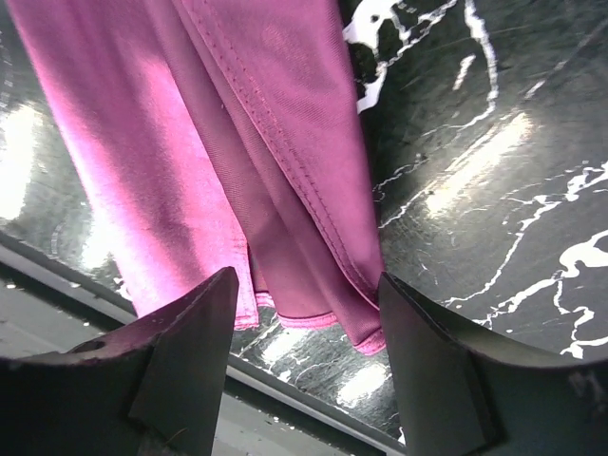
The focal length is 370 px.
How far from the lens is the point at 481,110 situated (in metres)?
0.130

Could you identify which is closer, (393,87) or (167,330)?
(167,330)

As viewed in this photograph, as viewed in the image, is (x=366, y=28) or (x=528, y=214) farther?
(x=528, y=214)

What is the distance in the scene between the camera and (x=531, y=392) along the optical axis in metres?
0.048

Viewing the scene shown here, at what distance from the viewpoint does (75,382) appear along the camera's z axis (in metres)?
0.048

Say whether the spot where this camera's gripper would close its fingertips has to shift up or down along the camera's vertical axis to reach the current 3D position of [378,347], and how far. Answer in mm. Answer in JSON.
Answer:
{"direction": "down", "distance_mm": 31}

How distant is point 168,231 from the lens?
6.28 inches

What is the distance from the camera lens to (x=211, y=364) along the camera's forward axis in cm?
11.0

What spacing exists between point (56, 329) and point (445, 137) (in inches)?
10.43

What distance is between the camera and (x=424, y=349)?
8.7 cm

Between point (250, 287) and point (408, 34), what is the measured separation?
5.00 inches

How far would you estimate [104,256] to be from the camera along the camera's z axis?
0.202m

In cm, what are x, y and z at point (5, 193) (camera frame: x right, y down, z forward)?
(-15.3, -2.0, 18.6)

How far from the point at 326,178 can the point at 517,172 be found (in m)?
0.075

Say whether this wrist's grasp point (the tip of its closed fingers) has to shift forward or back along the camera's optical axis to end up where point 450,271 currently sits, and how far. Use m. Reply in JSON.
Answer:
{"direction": "forward", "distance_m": 0.024}

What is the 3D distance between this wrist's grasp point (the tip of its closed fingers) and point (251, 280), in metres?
0.043

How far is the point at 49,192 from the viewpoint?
0.594 feet

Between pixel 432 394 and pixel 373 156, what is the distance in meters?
0.092

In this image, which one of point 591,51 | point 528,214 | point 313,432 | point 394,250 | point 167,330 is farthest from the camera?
point 313,432

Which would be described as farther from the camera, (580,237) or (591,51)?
(580,237)

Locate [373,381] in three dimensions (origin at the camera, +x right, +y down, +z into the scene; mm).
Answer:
(41, 93, 232)

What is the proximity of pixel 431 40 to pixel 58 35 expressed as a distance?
12.1cm

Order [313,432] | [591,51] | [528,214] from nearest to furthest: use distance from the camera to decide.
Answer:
[591,51]
[528,214]
[313,432]

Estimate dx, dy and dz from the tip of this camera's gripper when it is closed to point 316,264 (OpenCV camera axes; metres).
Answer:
(0.005, -0.007, -0.006)

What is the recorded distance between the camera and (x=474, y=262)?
16.9 centimetres

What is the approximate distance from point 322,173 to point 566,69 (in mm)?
86

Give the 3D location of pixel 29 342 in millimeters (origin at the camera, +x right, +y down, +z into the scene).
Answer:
(-197, 78, 260)
